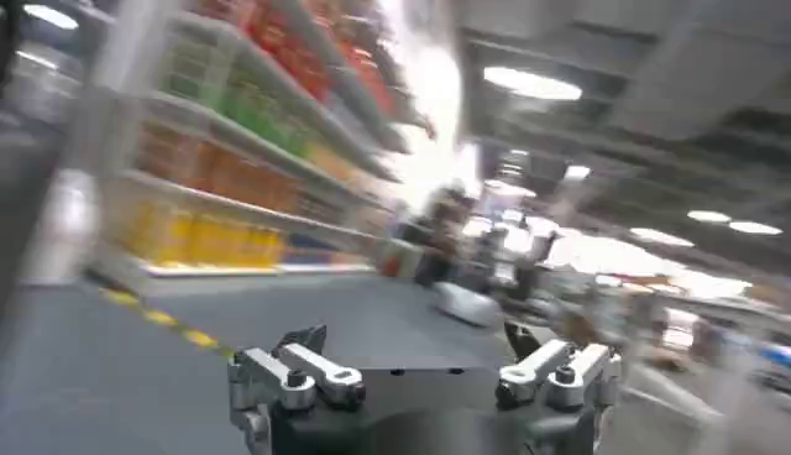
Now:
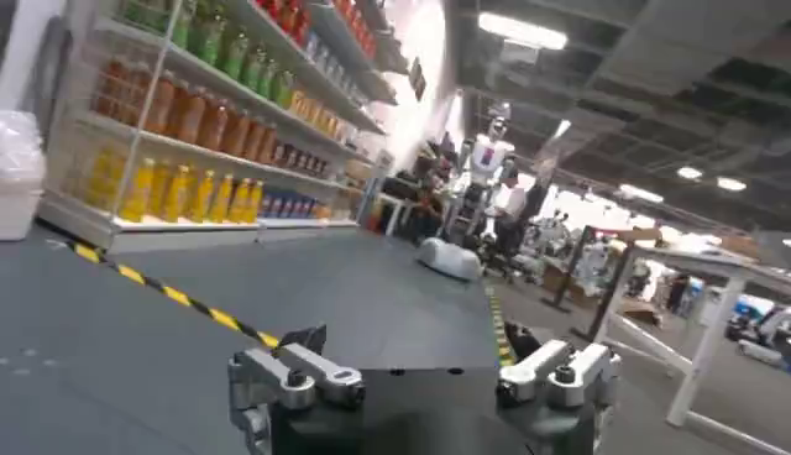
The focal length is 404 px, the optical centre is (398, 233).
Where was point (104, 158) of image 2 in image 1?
[144, 211]
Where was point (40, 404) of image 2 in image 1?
[86, 436]
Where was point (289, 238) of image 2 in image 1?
[308, 283]
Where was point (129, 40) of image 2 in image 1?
[170, 106]
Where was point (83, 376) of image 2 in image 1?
[121, 411]
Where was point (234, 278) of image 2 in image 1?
[255, 323]
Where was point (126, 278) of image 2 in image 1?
[155, 321]
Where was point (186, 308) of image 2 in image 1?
[208, 350]
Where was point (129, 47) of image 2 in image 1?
[172, 113]
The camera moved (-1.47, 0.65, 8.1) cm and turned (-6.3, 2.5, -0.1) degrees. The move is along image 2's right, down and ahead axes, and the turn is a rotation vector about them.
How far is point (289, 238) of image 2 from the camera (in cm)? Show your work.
Same point in image 1: (308, 283)
Lens distortion: small
With the camera's turn undone = (308, 283) rotated by (6.3, -2.5, 0.1) degrees = (290, 238)
Parallax in x = 290 − 289 = 1 px, too small to triangulate
Estimated depth ≈ 296.8 cm
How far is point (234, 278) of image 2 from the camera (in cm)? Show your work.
Same point in image 1: (255, 323)
Lens distortion: small
With the camera's turn undone = (255, 323) rotated by (6.3, -2.5, 0.1) degrees = (238, 278)
Parallax in x = 238 − 234 = 4 px, too small to triangulate
Estimated depth ≈ 164.2 cm
